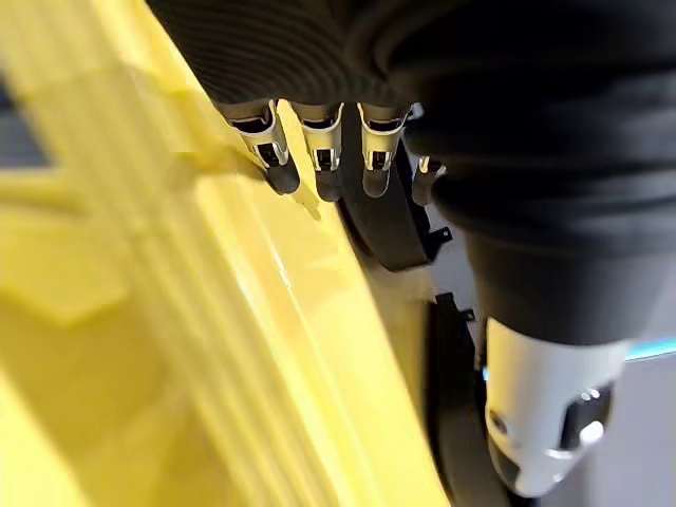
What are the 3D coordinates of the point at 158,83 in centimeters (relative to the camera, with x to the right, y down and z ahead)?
(-6.2, -6.3, 11.1)

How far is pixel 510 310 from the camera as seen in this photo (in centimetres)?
6.5

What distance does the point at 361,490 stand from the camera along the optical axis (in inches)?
6.62

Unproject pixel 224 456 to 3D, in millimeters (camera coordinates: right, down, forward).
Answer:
(-42, 64, 115)

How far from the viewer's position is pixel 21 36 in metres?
0.101

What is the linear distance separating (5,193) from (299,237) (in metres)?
0.118

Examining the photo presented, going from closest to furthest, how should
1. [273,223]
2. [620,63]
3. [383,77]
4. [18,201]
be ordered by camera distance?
[620,63] < [383,77] < [18,201] < [273,223]

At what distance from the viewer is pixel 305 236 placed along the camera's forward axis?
199 mm

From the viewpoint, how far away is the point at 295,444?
0.121 m

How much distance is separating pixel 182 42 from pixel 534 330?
96 millimetres

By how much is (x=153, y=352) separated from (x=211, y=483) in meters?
0.055

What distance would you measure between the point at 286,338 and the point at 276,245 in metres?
0.046

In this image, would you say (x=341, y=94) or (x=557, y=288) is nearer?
(x=557, y=288)

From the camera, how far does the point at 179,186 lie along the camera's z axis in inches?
4.44

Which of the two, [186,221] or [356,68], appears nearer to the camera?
[356,68]

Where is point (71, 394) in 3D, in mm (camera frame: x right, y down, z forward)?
(-85, 38, 102)

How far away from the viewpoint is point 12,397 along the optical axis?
8.5cm

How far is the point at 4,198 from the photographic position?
99 mm

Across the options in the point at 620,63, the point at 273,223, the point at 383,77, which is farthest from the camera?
the point at 273,223

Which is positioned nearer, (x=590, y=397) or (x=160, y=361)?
(x=590, y=397)

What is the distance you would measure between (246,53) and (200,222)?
0.196 ft

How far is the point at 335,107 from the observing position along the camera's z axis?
0.429 ft
